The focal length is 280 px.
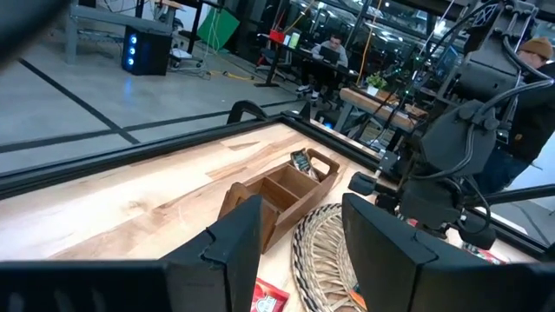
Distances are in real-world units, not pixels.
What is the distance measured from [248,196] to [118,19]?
361.6 cm

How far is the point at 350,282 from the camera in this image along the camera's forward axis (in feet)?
1.17

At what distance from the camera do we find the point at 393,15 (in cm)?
369.4

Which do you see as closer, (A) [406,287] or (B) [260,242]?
(A) [406,287]

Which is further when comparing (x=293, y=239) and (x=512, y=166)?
(x=512, y=166)

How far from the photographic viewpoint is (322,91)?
153.58 inches

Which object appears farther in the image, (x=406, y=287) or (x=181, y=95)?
(x=181, y=95)

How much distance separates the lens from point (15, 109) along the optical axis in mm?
1857

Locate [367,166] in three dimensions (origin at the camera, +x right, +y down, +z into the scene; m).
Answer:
(0.238, 0.028, 0.742)

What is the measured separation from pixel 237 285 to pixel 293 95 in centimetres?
450.8

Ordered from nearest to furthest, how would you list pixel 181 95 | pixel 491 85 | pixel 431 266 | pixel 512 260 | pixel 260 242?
pixel 431 266 < pixel 260 242 < pixel 491 85 < pixel 512 260 < pixel 181 95

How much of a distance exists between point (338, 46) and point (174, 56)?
7.154 feet

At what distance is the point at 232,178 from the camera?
48.3 cm

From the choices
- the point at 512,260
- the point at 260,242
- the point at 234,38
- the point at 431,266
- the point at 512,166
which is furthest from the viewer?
the point at 234,38

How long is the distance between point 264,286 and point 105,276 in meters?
0.30

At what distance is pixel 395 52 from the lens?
371.3cm

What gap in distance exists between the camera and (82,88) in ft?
8.12

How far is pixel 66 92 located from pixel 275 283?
2.70m

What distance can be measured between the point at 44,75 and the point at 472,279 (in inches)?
127.40

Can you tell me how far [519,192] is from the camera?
0.59 m

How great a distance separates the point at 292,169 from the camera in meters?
0.48

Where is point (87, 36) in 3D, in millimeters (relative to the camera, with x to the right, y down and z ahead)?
(-2198, -1375, 3249)

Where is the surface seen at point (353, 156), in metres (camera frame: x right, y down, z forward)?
(0.205, 0.003, 0.762)
